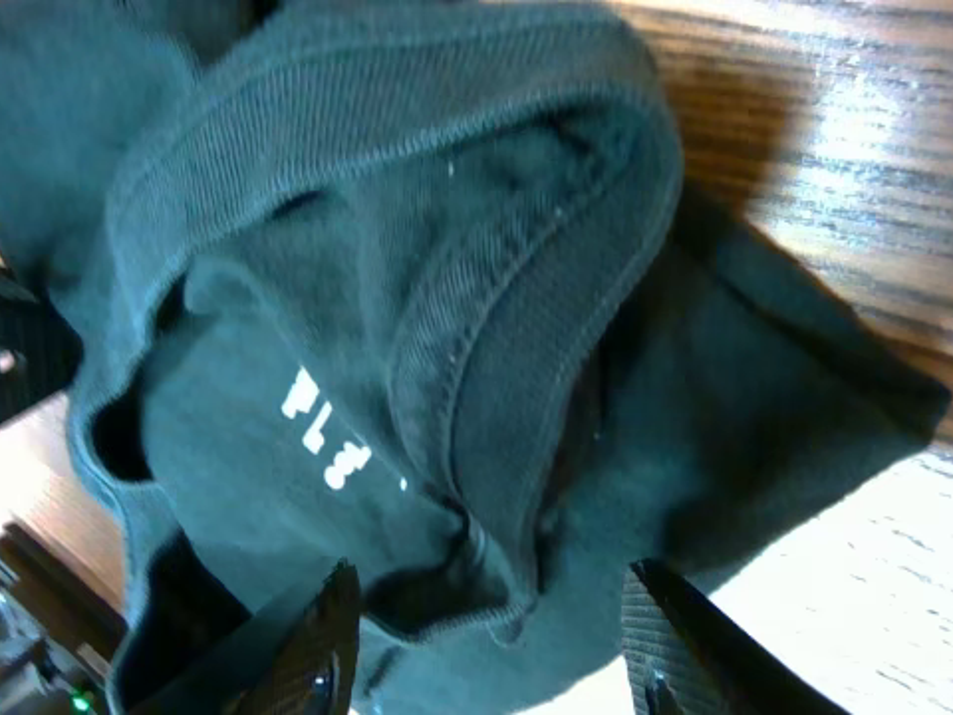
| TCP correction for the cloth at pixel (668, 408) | right by 3 centimeters, then up by 2 centimeters |
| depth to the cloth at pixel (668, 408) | 10 centimeters |
